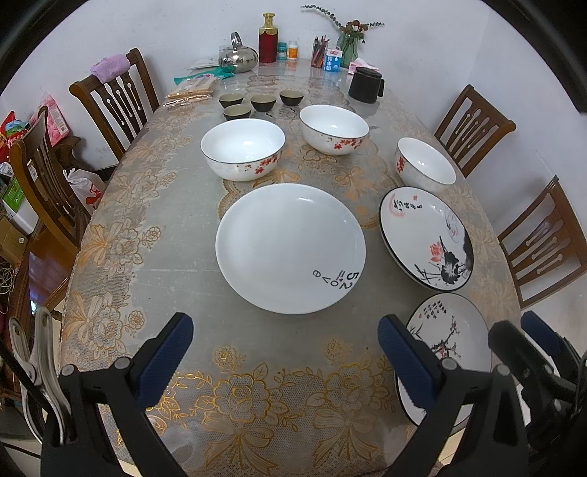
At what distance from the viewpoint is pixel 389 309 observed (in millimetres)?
253

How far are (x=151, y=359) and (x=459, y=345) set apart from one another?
338 mm

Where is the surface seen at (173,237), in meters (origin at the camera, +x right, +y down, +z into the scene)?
(-0.153, -0.018, 0.283)

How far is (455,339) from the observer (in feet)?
0.726

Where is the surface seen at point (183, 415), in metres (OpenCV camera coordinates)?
(-0.110, 0.180, 0.177)

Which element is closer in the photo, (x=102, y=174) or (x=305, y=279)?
(x=305, y=279)

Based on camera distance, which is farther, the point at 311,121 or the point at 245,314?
the point at 311,121

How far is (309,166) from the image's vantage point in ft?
1.199

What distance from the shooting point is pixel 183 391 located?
0.192 meters

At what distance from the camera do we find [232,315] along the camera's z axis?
240mm

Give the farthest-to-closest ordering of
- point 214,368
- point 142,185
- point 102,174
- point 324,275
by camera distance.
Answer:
1. point 102,174
2. point 142,185
3. point 324,275
4. point 214,368

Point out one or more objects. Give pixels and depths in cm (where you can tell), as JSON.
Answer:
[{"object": "lotus-painted plate", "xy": [426, 239], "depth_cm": 29.8}, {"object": "lace-covered table", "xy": [110, 257]}, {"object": "plain white plate", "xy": [290, 250], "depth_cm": 28.4}, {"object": "plum-branch plate", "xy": [451, 352], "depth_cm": 21.3}, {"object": "steel kettle", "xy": [239, 57]}]

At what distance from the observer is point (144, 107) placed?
0.773 m

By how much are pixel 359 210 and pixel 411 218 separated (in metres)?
0.091

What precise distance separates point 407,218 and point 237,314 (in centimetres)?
28.6

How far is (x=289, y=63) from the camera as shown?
0.738 m

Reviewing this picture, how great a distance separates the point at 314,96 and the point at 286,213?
46.4cm

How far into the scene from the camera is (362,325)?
242 millimetres
